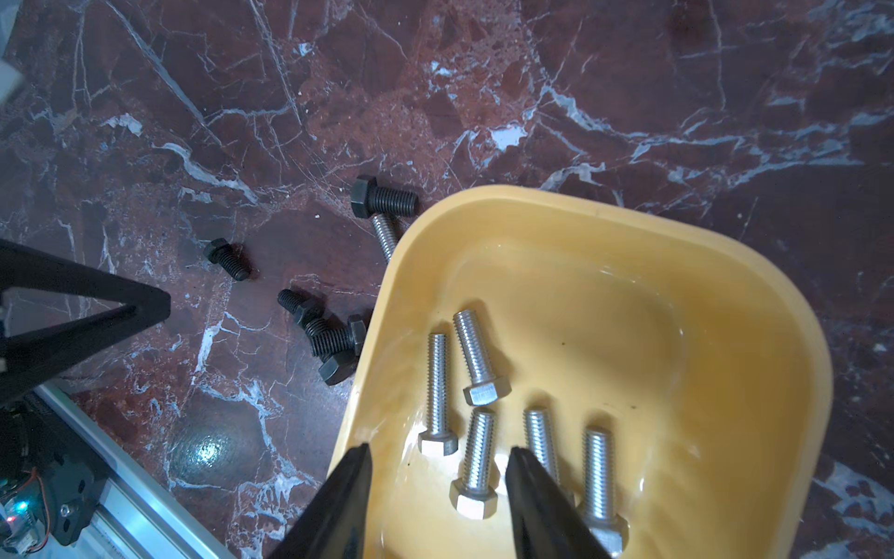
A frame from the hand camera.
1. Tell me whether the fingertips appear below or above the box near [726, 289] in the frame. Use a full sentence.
The fingertips appear below the box near [726, 289] in the frame.
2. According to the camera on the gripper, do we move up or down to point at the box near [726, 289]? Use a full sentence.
In the camera picture, the vertical way to aim at the box near [726, 289] is up.
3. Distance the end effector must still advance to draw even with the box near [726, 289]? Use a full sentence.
Along the gripper's pointing direction, the box near [726, 289] lies ahead of the fingertips by 49 mm.
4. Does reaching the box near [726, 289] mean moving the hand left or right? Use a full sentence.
With the gripper as reference, the box near [726, 289] sits to the right.
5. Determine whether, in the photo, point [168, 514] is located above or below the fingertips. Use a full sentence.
In the photo, point [168, 514] is below the fingertips.
